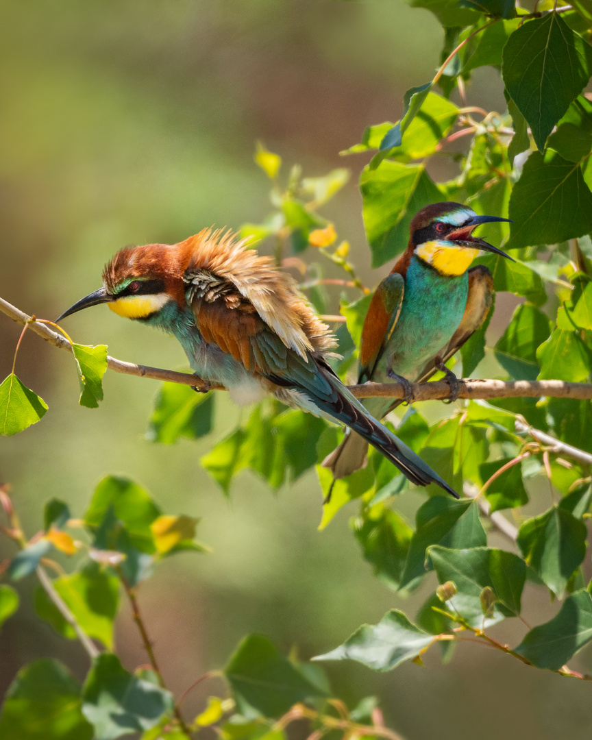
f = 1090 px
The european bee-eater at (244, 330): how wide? roughly 2.9 inches
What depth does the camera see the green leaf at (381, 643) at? Somewhere near 19.3 inches.
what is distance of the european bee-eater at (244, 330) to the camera Depth: 23.6 inches.
